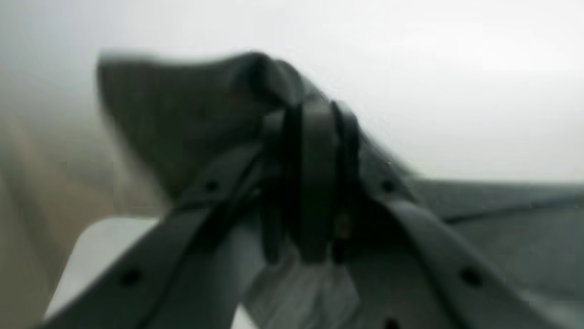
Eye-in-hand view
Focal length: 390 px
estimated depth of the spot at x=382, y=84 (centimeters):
57
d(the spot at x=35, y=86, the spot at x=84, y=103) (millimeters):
66
